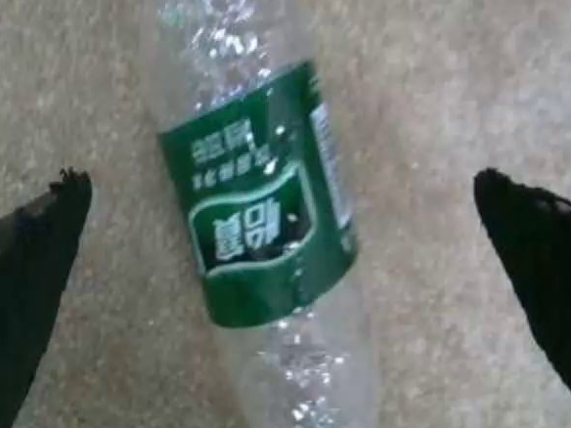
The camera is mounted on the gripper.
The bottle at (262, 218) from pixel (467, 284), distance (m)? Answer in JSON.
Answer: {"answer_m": 0.168}
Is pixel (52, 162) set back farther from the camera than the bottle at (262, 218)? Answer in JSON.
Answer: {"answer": true}
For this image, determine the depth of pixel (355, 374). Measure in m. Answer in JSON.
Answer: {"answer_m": 0.174}
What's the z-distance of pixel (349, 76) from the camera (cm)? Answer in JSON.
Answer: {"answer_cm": 24.2}
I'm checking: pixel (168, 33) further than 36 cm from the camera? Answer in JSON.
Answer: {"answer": false}
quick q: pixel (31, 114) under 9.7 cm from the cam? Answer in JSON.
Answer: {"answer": false}
